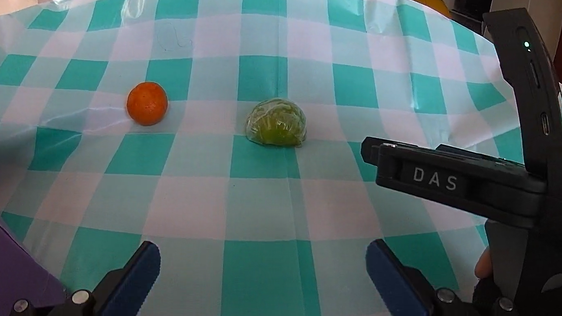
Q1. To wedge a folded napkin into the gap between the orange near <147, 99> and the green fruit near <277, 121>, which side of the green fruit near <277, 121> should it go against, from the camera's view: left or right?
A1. left

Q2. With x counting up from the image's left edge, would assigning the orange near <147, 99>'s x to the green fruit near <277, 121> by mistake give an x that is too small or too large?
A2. too small

